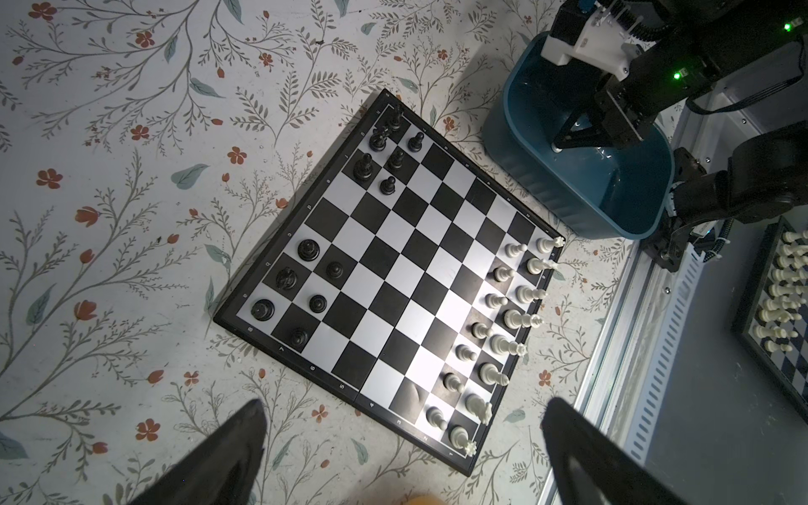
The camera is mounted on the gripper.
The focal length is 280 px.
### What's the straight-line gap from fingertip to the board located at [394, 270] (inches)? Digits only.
8.0

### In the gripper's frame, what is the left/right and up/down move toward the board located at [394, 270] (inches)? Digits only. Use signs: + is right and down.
(-0.3, 2.3)

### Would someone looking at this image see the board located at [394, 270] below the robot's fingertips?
no

